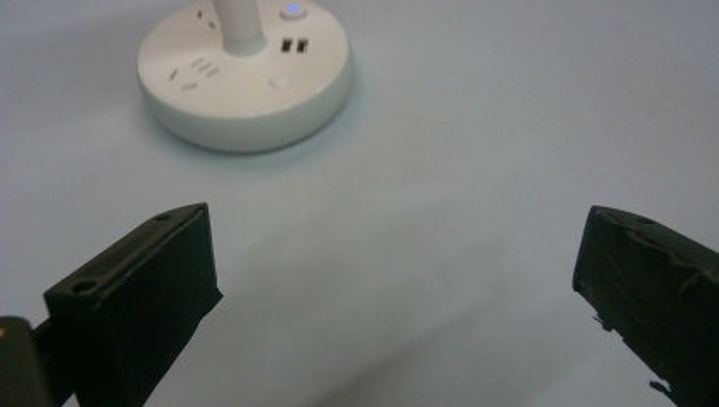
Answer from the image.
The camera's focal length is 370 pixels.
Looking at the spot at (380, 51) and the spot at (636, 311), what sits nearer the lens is the spot at (636, 311).
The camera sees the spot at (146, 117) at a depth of 0.212 meters.
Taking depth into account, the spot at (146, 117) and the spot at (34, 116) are 0.063 meters apart.
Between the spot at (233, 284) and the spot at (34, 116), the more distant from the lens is the spot at (34, 116).
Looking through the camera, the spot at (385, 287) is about 0.164 meters away.
